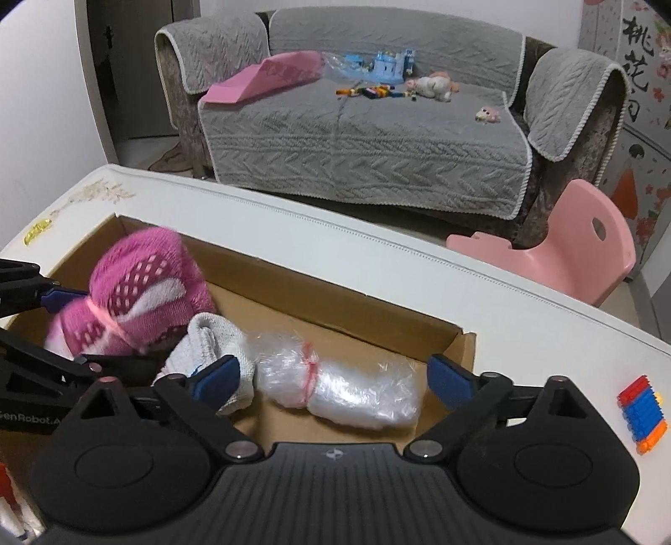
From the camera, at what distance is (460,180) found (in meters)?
0.795

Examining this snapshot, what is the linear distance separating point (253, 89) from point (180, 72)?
36.3 centimetres

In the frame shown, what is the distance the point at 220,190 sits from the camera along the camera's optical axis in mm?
348

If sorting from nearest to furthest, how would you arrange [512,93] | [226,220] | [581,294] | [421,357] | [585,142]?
[421,357], [226,220], [581,294], [585,142], [512,93]

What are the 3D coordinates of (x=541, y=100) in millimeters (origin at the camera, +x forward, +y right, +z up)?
(660, 622, 556)

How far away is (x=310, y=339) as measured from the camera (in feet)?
0.709

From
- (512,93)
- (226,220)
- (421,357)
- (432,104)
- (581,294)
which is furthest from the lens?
(512,93)

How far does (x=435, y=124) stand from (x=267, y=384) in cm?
84.4

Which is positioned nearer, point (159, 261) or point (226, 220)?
point (159, 261)

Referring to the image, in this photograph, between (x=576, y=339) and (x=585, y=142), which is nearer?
(x=576, y=339)

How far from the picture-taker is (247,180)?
1123mm

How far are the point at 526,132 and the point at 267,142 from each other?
861 millimetres

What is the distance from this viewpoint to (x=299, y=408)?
0.182 meters

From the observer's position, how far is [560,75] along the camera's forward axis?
0.514m

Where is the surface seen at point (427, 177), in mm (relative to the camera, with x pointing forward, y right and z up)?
(836, 268, 310)

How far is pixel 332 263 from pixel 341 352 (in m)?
0.088

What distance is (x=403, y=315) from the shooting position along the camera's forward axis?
184 millimetres

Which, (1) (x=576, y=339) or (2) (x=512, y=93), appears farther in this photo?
(2) (x=512, y=93)

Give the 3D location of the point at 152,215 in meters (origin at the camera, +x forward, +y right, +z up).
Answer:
(0.323, -0.217, 0.084)

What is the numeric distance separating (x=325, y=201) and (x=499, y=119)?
0.662 meters

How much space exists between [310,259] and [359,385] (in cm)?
14.6

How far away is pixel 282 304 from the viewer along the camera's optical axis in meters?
0.225

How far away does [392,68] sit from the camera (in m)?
0.978
